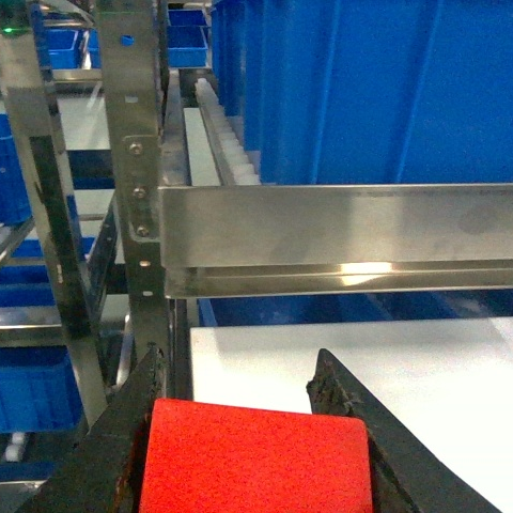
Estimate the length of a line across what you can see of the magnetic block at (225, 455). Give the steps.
Real size ≈ 3.9 cm
Edges: (146, 455), (369, 455)
Size in pixels = 369 - 146 = 223 px
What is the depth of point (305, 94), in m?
0.296
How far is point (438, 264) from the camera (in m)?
0.381
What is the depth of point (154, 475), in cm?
7.3
